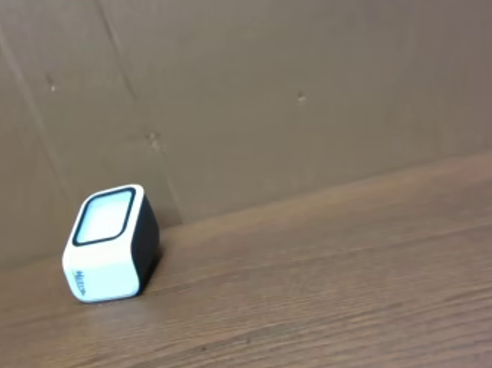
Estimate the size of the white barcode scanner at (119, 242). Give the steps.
Actual size ≈ 11.2 cm
Edge pixels: (65, 250), (158, 237)
Apparent size = √((158 - 65)² + (250 - 237)²) = 94 px
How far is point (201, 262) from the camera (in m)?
0.548
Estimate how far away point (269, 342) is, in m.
0.388
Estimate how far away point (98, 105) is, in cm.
61.8
